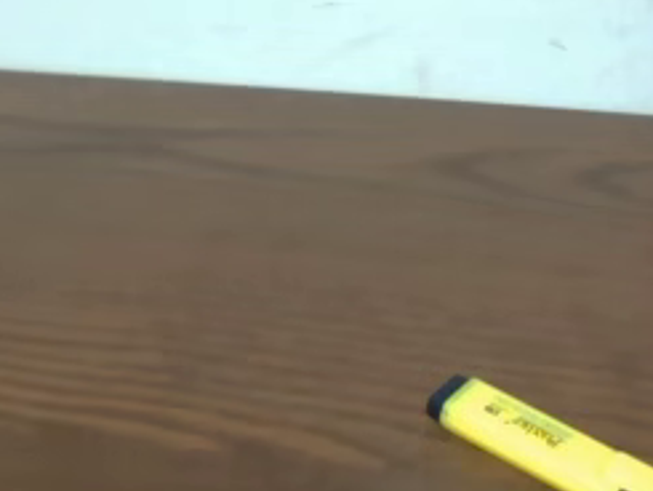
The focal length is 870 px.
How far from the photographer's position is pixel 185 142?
56.8 cm

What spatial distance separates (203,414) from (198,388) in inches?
0.64

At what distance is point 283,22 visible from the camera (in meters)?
0.616

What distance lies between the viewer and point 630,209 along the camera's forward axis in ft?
1.580

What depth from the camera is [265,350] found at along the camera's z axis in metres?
0.385

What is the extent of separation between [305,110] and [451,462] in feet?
1.104

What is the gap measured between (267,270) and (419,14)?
24.4 centimetres

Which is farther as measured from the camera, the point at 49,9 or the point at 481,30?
the point at 49,9

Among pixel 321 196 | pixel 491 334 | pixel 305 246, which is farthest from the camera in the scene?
pixel 321 196

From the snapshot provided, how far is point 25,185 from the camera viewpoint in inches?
20.61

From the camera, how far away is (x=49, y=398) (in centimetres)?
36.5

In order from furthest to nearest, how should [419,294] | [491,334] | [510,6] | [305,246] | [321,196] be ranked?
[510,6]
[321,196]
[305,246]
[419,294]
[491,334]

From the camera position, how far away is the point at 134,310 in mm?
415

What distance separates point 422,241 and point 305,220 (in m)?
0.067

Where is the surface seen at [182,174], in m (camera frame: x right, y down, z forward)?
(-0.082, -0.040, 0.529)

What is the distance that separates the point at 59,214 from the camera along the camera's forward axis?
495 mm

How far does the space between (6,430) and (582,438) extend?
0.223 meters

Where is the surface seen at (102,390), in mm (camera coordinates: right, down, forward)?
(-92, 61, 367)

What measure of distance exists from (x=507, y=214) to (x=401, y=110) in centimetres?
15.2

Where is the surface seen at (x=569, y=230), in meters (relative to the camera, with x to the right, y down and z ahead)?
(0.133, -0.008, 0.464)

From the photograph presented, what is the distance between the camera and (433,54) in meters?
0.606

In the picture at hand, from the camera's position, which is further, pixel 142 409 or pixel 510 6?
pixel 510 6

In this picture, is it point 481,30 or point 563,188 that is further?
point 481,30
